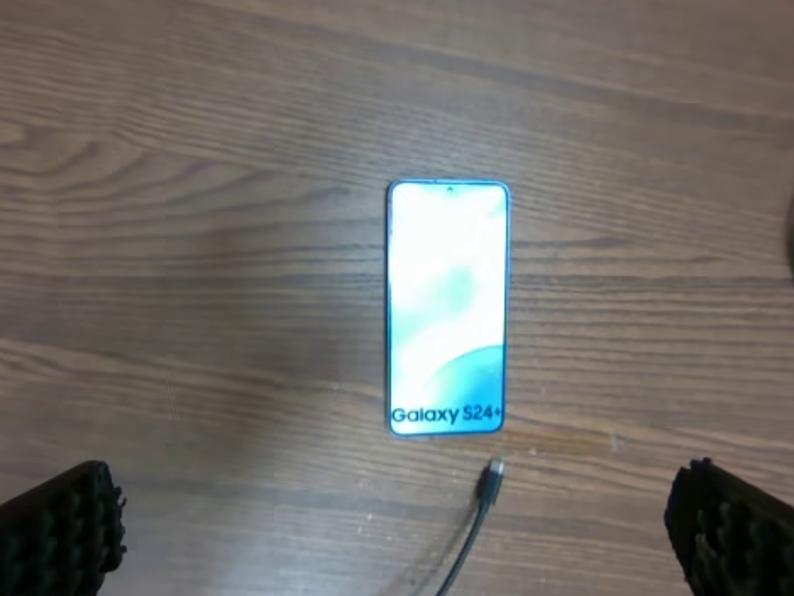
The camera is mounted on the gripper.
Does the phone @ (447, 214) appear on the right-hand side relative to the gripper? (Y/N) Y
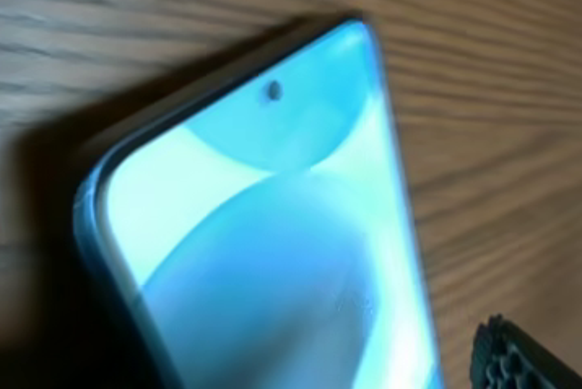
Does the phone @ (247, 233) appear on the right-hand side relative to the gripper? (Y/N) N
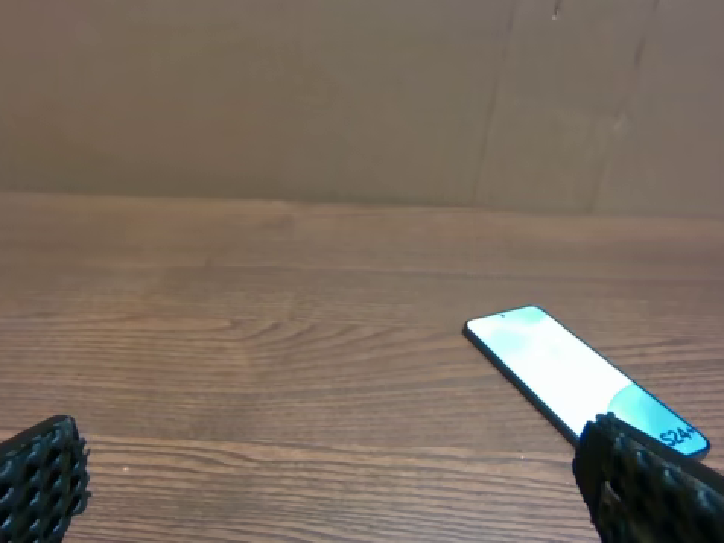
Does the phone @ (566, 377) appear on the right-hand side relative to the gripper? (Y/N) Y
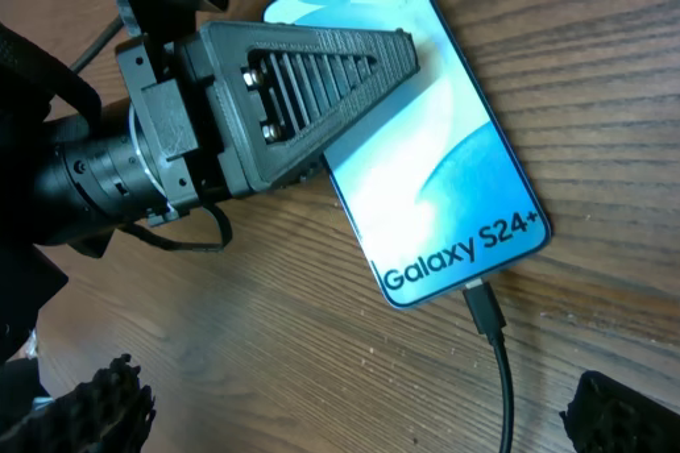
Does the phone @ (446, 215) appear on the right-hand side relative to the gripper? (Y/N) Y
